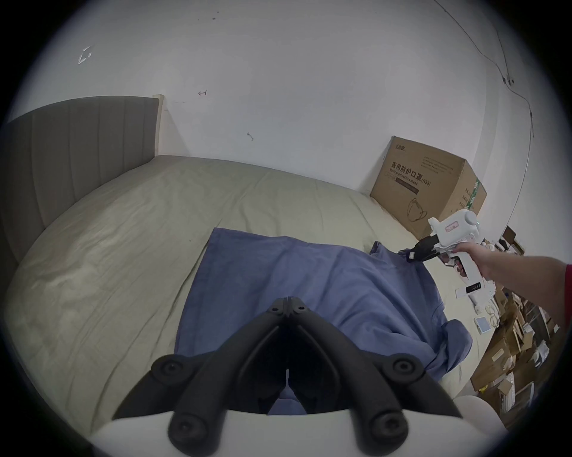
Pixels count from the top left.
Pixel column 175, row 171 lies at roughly 609 millimetres from the camera.
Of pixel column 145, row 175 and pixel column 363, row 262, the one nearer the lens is pixel column 363, row 262.
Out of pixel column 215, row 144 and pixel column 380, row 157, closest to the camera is pixel column 215, row 144.
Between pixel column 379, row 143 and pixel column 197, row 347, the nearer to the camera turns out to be pixel column 197, row 347.
